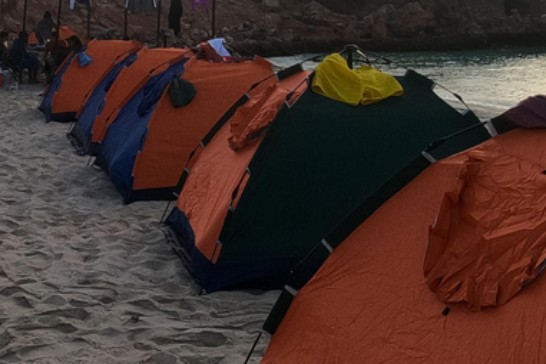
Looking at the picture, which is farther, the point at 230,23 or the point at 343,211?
the point at 230,23

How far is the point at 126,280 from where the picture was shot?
257 inches

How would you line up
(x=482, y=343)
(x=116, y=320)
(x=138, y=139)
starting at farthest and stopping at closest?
1. (x=138, y=139)
2. (x=116, y=320)
3. (x=482, y=343)

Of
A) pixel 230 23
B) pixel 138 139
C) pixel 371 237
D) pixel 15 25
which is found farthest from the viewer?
pixel 230 23

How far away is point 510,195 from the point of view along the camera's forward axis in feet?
12.2

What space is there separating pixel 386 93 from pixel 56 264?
2972 mm

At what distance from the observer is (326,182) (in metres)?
6.38

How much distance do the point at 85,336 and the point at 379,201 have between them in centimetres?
220

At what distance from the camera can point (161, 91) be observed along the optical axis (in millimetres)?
9222

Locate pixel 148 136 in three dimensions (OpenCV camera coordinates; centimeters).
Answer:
(-131, -48, 896)

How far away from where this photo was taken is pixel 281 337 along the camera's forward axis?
4.45 metres

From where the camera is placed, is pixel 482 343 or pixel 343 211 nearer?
pixel 482 343

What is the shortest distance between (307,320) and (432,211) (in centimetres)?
86

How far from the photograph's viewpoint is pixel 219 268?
6230 millimetres

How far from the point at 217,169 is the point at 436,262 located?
3.56 m

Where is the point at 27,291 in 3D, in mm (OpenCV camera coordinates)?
(-1770, 795, 6191)

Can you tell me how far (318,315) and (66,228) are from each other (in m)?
4.22

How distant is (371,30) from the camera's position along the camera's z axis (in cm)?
5043

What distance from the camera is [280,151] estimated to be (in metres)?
6.36

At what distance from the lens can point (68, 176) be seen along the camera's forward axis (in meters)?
10.1

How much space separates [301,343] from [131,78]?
24.9ft

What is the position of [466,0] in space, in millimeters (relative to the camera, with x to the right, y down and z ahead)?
(13093, -12278, 55574)

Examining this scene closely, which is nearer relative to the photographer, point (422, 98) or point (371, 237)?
point (371, 237)
